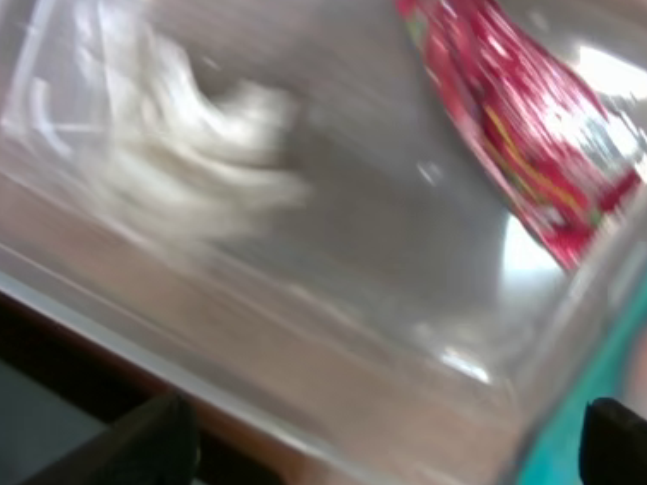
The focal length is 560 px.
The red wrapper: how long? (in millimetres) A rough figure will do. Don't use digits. one hundred thirty-four millimetres
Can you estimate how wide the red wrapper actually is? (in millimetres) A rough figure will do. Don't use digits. fifty millimetres
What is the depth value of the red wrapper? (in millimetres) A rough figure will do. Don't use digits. two hundred forty-one millimetres
